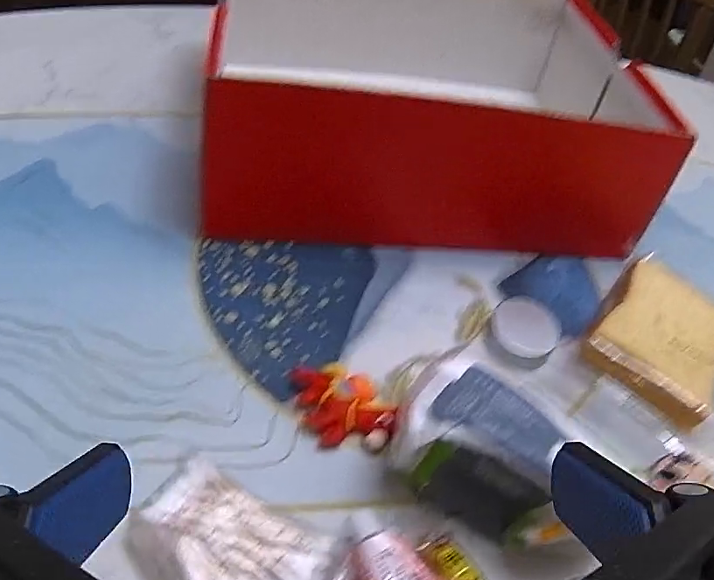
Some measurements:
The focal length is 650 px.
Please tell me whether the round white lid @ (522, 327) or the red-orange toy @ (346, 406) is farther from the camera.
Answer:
Of the two, the round white lid @ (522, 327) and the red-orange toy @ (346, 406), the farther is the round white lid.
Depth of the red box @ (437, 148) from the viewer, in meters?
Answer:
Seen from the camera, the red box @ (437, 148) lies at a depth of 0.327 metres.
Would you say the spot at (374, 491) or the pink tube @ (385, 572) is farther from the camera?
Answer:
For the spot at (374, 491) versus the pink tube @ (385, 572), the deeper object is the spot at (374, 491).
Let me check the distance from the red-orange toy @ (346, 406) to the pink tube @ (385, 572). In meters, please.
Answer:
The distance of the red-orange toy @ (346, 406) from the pink tube @ (385, 572) is about 0.082 metres.
